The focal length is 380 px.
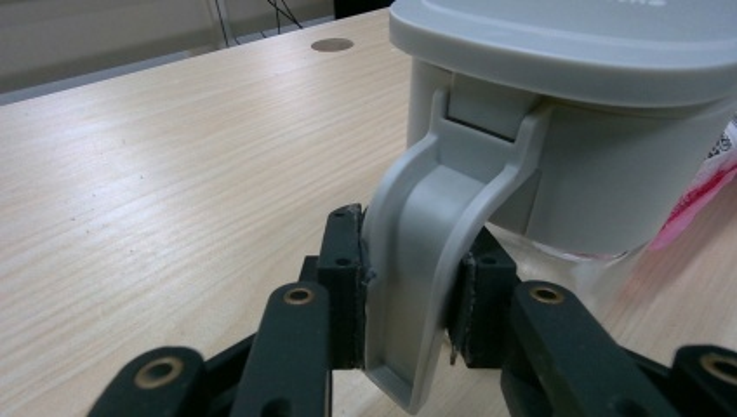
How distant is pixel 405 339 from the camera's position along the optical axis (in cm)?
9.1

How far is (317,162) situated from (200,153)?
0.082 metres

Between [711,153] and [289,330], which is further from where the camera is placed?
[711,153]

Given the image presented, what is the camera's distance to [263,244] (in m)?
0.190

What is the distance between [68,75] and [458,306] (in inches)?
67.09

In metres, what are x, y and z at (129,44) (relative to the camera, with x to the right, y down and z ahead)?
(-0.867, -0.597, 1.357)

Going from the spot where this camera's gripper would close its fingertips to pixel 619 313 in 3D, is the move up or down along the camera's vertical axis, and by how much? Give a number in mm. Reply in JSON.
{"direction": "down", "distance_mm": 36}

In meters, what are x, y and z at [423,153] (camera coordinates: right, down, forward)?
(0.012, -0.012, 0.082)

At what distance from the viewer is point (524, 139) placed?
6.8 cm

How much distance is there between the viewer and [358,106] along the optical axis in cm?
30.6

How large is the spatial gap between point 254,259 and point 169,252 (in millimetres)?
44

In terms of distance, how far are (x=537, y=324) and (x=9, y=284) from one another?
0.734 ft

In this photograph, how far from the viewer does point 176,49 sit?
4.736 feet

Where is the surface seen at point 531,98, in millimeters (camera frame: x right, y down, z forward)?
(28, -19, 66)

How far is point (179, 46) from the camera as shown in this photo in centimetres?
144.5

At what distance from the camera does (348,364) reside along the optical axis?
0.080 metres

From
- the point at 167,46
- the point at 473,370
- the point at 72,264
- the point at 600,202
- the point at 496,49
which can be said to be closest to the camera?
the point at 496,49

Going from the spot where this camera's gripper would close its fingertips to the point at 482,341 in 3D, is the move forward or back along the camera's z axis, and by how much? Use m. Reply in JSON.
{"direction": "back", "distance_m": 0.035}

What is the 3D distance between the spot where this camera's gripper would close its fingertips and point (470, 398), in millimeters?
66

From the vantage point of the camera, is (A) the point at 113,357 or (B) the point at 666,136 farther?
(A) the point at 113,357

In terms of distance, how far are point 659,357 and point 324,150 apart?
20.4 cm

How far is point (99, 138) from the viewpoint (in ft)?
0.908

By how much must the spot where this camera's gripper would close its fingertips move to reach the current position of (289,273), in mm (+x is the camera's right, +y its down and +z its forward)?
(-46, 23, 61)

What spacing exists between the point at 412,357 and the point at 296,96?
279mm

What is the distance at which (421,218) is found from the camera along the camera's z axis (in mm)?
81

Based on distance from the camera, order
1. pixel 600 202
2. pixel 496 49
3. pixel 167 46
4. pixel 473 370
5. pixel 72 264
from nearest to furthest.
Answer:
pixel 496 49 < pixel 600 202 < pixel 473 370 < pixel 72 264 < pixel 167 46

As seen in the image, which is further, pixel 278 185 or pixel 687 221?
pixel 278 185
